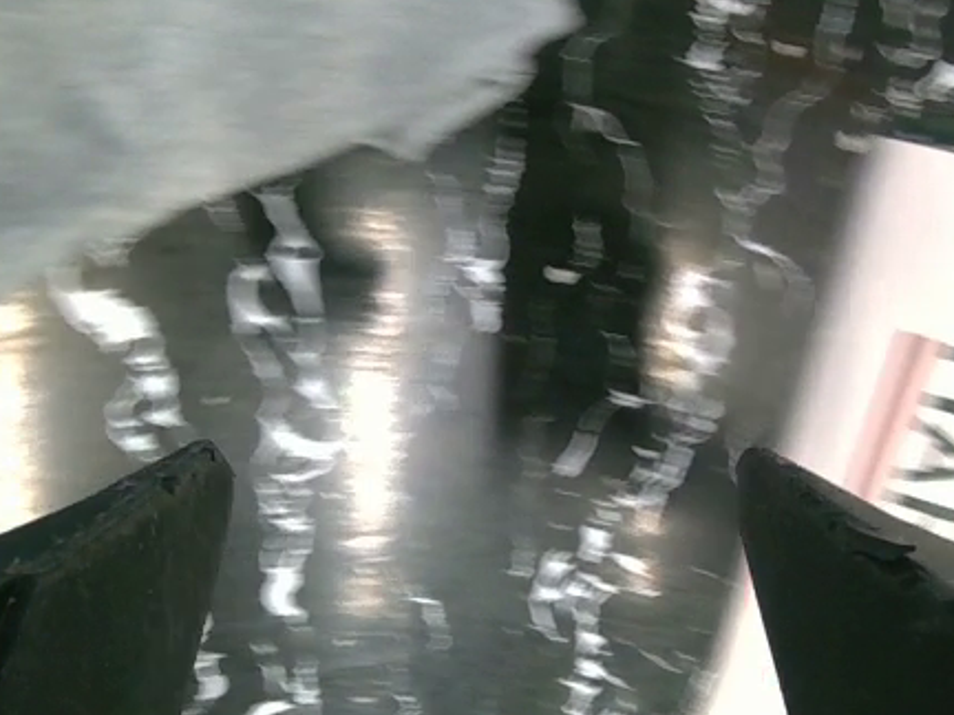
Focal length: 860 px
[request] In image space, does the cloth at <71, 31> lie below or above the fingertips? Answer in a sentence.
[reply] The cloth at <71, 31> appears above the fingertips in the photo.
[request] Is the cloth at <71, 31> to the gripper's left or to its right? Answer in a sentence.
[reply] The cloth at <71, 31> lies to the gripper's left.
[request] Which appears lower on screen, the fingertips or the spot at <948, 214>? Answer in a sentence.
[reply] The fingertips are lower in the shot.
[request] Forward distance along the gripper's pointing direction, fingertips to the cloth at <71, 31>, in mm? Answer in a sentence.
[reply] The cloth at <71, 31> lies ahead of the gripper tips, along the gripper axis, by 136 mm.
